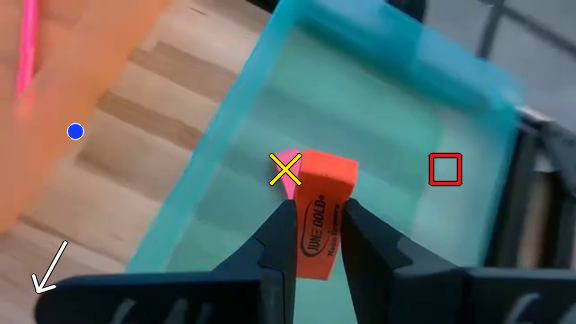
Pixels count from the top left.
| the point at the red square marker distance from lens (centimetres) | 26.5 |
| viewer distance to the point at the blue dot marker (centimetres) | 20.6 |
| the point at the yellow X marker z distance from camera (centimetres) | 22.7 |
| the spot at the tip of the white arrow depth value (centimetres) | 18.8 |
